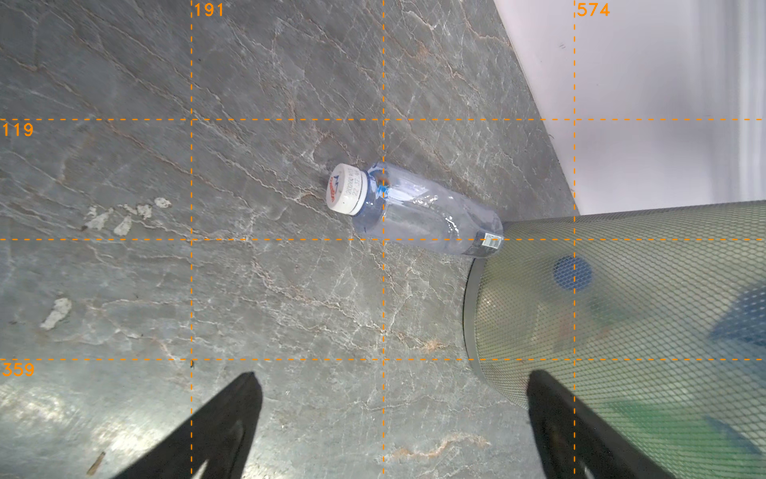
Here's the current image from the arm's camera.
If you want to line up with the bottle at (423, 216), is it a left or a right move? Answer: Right, judging by the image.
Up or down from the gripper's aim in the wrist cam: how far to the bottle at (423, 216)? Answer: 0.7 cm up in the wrist view.
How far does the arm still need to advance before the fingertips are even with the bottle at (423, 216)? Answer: 13.0 cm along the approach axis.
